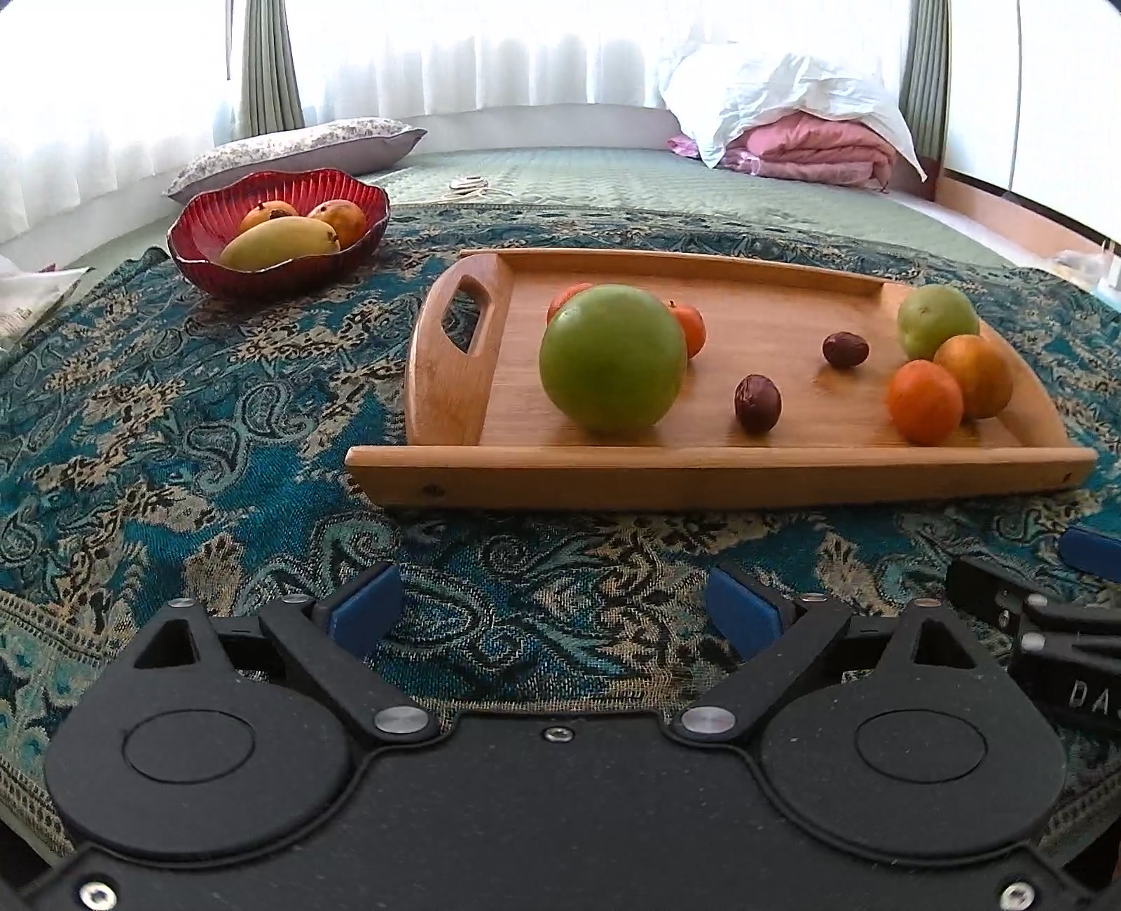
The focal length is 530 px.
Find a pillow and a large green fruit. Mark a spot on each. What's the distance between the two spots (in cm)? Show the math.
Pillow: pixel (295, 151), depth ~ 100.6 cm
Large green fruit: pixel (611, 358), depth ~ 18.3 cm
Gap in the image plane ~ 94.0 cm
Depth gap = 100.6 - 18.3 = 82.3 cm
Straight-line distance = sqrt(gap in the image plane**2 + depth gap**2) = sqrt(94.0**2 + 82.3**2) = 124.9 cm
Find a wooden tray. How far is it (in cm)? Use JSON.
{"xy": [449, 379], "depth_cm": 21.9}
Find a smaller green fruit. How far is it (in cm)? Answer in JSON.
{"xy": [937, 321], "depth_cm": 24.1}
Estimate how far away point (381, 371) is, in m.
0.259
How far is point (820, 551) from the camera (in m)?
0.168
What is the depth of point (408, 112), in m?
1.387
